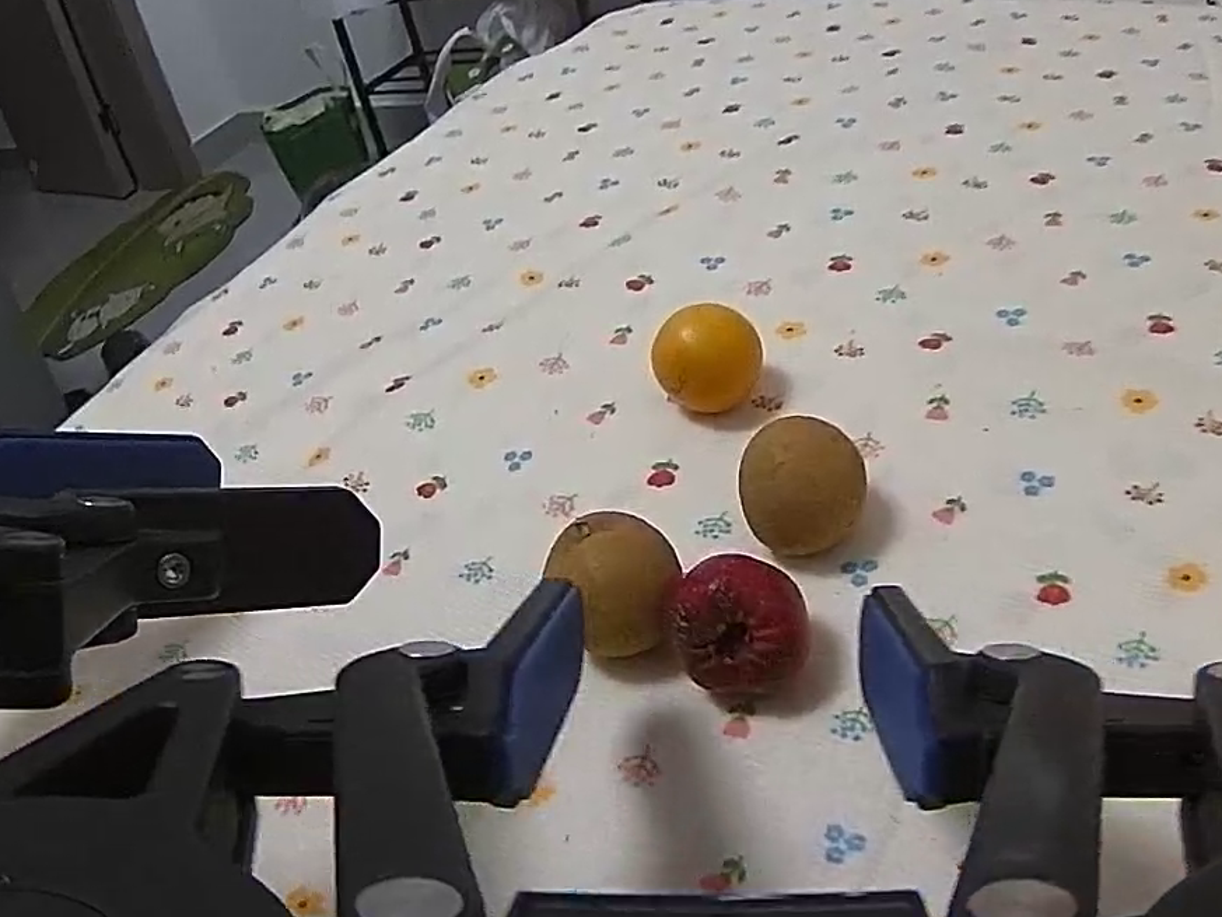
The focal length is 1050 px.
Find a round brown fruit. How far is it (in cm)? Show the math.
Pixel: (802, 485)
Endpoints: (802, 416), (802, 557)
Apparent span = 557 − 416 = 141 px
Physical span ≈ 2.7 cm
Distance = focal length × physical span ÷ apparent span = 1050 × 2.7 ÷ 141 = 20.1 cm
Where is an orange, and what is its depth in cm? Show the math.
Pixel: (707, 359)
Endpoints: (648, 360), (764, 360)
Apparent span = 764 − 648 = 116 px
Physical span ≈ 2.6 cm
Distance = focal length × physical span ÷ apparent span = 1050 × 2.6 ÷ 116 = 23.5 cm
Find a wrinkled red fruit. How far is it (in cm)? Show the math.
Pixel: (739, 625)
Endpoints: (674, 643), (807, 610)
Apparent span = √((807 − 674)² + (643 − 610)²) = 137 px
Physical span ≈ 2.3 cm
Distance = focal length × physical span ÷ apparent span = 1050 × 2.3 ÷ 137 = 17.6 cm
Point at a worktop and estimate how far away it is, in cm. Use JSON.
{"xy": [1110, 216], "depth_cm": 28.0}
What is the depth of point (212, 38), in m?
2.44
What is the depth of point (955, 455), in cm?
21.6
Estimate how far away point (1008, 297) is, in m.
0.26
